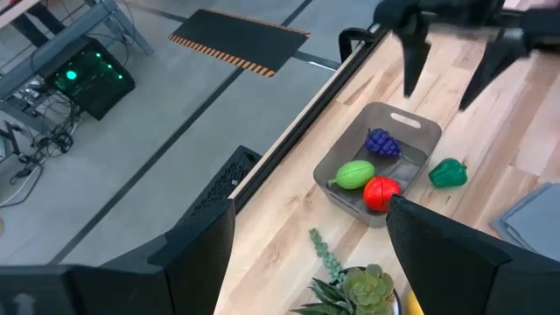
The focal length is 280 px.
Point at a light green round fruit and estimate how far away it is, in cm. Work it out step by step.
Location: (356, 171)
Endpoints: (341, 187), (366, 161)
Apparent size = √((366 - 341)² + (187 - 161)²) = 36 px
Actual size ≈ 6.3 cm
Depth = focal length × actual size / apparent size = 280 × 6.3 / 36 = 49.0 cm
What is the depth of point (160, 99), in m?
2.378
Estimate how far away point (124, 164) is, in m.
2.079
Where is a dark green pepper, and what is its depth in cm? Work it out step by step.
Location: (448, 174)
Endpoints: (448, 158), (448, 186)
Apparent size = 186 - 158 = 28 px
Actual size ≈ 4.6 cm
Depth = focal length × actual size / apparent size = 280 × 4.6 / 28 = 46.0 cm
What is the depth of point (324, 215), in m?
0.521
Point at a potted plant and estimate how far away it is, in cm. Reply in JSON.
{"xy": [359, 293], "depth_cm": 36.9}
